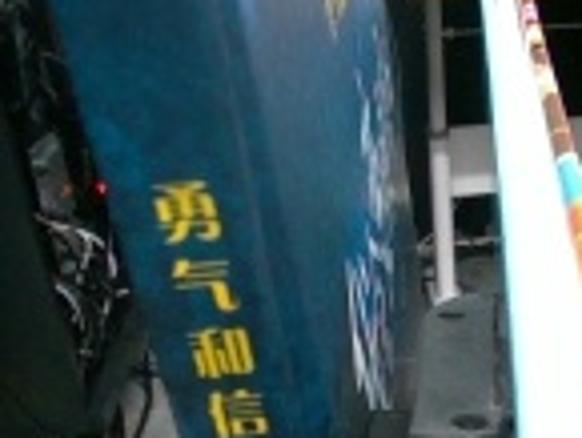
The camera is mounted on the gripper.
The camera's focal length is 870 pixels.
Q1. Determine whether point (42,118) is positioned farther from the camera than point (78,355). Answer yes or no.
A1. yes

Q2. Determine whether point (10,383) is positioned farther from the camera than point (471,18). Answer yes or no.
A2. no

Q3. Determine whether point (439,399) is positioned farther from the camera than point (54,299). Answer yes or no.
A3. no

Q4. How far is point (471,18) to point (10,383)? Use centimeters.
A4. around 107cm

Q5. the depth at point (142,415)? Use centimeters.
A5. around 166cm

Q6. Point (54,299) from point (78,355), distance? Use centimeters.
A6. around 12cm

